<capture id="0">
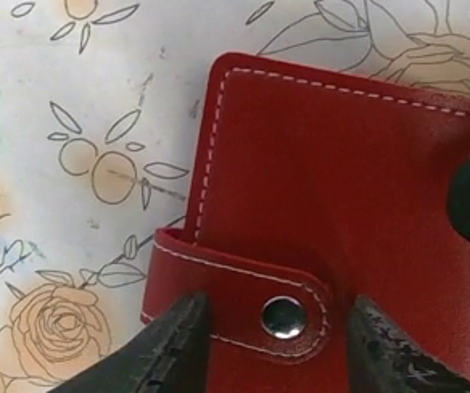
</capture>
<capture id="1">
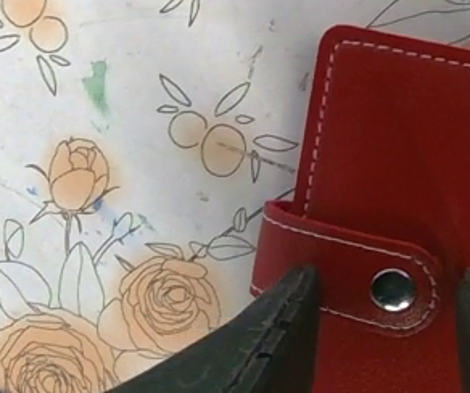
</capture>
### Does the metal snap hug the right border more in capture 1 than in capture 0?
Yes

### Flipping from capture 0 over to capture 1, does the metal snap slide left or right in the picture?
Right

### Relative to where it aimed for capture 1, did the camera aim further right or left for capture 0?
Right

